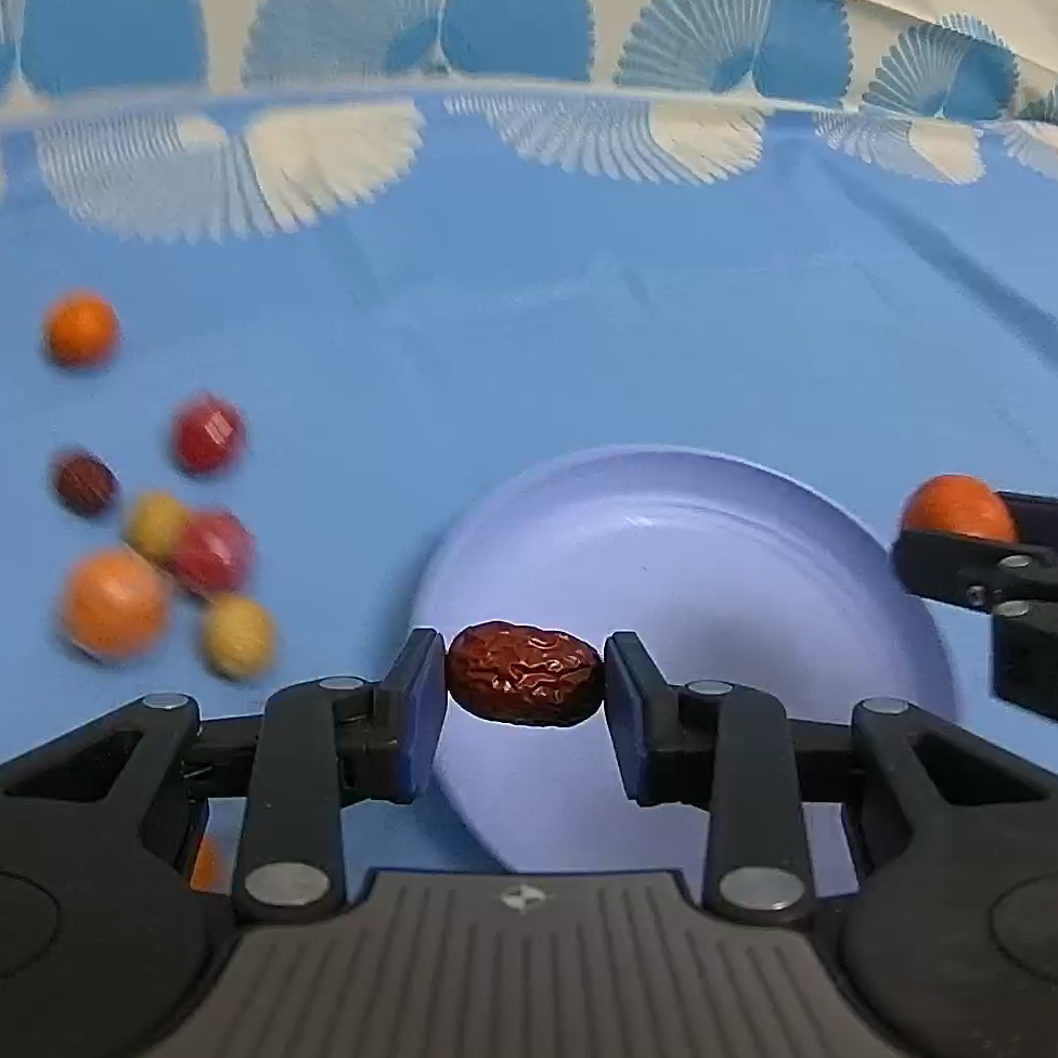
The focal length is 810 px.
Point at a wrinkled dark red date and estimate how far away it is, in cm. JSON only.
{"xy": [507, 671], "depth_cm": 14.5}
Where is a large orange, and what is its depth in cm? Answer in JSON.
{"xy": [953, 500], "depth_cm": 20.4}
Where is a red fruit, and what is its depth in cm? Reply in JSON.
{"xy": [213, 559], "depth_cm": 27.1}
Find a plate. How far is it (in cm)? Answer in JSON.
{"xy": [743, 579], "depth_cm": 31.6}
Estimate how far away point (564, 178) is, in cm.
53.0
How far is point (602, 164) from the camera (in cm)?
55.0
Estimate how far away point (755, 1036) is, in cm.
4.3
